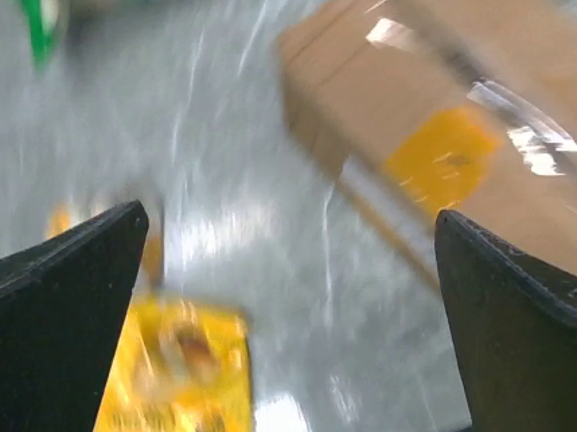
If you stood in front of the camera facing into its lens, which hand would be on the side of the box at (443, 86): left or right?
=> left
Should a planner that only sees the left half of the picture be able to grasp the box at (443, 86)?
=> no
